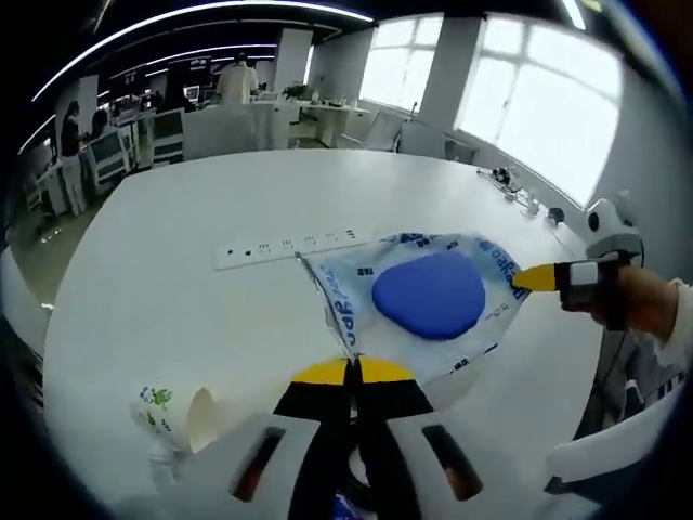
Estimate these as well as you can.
Q1. Could you check which is nearer to the camera, the plastic bag at 417,298 or the spot at pixel 196,367?
A1. plastic bag at 417,298

Q2. distance camera the white table at 195,216
I need it in cm. Just the number.
A2. 40.2

Q3. Identify whichever of the spot at pixel 497,127 and the spot at pixel 251,230 lies farther from the camera.
A3. spot at pixel 497,127

Q4. Please determine whether the spot at pixel 480,121 is closer to the camera than the spot at pixel 258,328. Yes or no?
A4. no

Q5. Based on this photo, what's the distance between the white table at 195,216 and the spot at pixel 480,121 (cm)? Just the number.
A5. 272.1

Q6. In three-dimensional space, how far apart are the plastic bag at 417,298 and the spot at pixel 245,219 (cm)? Just the number.
A6. 39.2

